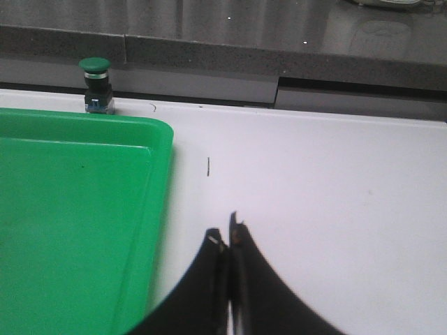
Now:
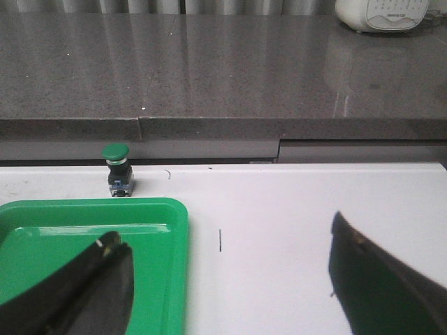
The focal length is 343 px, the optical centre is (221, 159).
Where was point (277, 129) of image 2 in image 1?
[278, 64]
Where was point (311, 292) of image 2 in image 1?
[310, 219]
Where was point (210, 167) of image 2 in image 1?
[200, 106]
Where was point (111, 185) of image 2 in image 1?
[87, 104]
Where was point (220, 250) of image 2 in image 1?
[207, 175]
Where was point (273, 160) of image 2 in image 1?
[269, 106]
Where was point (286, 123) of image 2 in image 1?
[288, 57]
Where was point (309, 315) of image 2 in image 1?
[308, 239]
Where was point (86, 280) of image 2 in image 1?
on the gripper
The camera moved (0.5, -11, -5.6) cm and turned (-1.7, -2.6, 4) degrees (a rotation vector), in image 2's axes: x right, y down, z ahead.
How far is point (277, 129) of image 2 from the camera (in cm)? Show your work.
Match in image 1: (278, 64)
Lens distortion: small
Without the rotation = (278, 64) rotated by (1.7, 2.6, -4) degrees = (287, 48)
Disparity in y = 48 - 129 = -81 px
Pixels from centre = 48 - 159 = -111 px
Depth = (focal length * move down - pixels from centre * move ahead) / disparity = (343 * (-11) - (-111) * (-5.6)) / (-81) = (-3773 - 621.6) / (-81) = -4394.6 / (-81) = 54.3 cm
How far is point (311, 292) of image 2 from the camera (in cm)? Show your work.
Match in image 1: (310, 219)
Lens distortion: small
Without the rotation = (310, 219) rotated by (1.7, 2.6, -4) degrees = (330, 202)
Disparity in y = 202 - 292 = -90 px
Pixels from centre = 202 - 159 = 43 px
Depth = (focal length * move down - pixels from centre * move ahead) / disparity = (343 * (-11) - 43 * (-5.6)) / (-90) = (-3773 - (-240.8)) / (-90) = -3532.2 / (-90) = 39.2 cm
